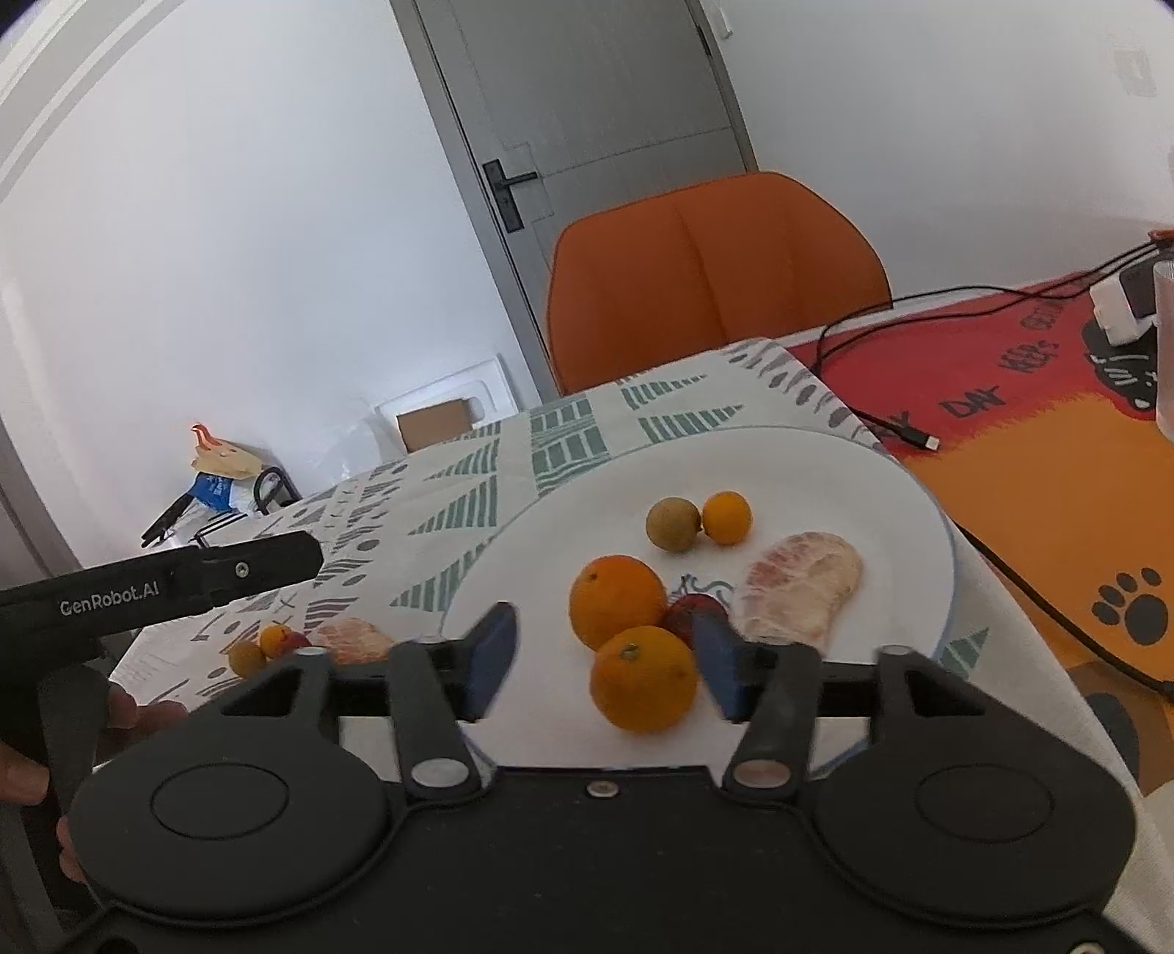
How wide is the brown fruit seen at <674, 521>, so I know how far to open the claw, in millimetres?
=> 24 millimetres
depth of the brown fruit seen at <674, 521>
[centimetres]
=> 24.4 centimetres
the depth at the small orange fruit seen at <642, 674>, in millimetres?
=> 171 millimetres
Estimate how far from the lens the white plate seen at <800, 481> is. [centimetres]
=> 24.6 centimetres
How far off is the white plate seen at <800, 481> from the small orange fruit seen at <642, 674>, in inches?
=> 5.0 inches
